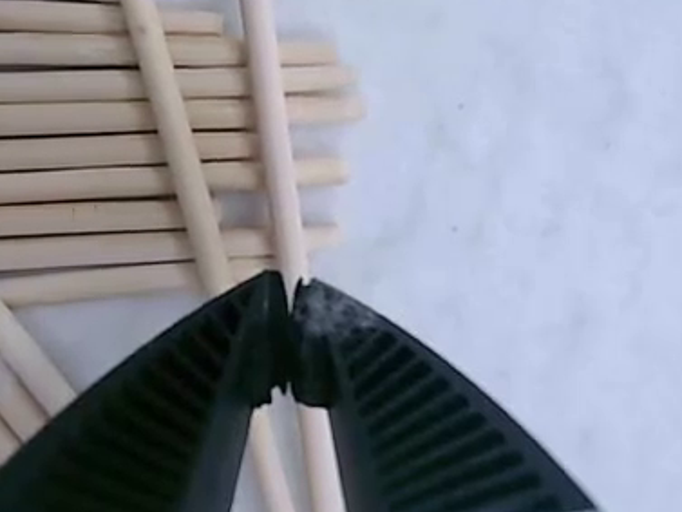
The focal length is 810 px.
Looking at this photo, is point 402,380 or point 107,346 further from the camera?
point 107,346

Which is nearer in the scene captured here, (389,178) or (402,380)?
(402,380)

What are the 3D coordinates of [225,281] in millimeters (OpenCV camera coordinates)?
(-21, 5, 152)

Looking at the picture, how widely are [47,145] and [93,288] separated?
2.7cm

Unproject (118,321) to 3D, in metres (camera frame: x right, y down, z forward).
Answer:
(-0.042, 0.012, 0.155)

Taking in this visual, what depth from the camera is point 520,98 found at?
0.521 feet

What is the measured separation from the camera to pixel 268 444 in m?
0.162

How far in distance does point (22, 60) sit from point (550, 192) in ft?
0.332

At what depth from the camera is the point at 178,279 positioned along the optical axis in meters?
0.153

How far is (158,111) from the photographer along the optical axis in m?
0.144

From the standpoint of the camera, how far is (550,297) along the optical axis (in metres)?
0.163

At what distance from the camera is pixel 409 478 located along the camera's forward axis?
0.090 metres

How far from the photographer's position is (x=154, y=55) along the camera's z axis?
0.143 metres

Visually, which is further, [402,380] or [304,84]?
[304,84]

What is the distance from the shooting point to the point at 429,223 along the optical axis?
0.525 ft

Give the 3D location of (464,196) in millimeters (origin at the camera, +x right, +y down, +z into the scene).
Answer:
(24, -12, 160)

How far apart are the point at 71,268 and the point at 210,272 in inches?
1.00

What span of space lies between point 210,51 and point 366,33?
0.030 meters

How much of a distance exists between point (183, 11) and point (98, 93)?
2.1cm

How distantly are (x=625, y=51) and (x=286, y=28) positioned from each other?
67 mm

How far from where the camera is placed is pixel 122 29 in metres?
0.144
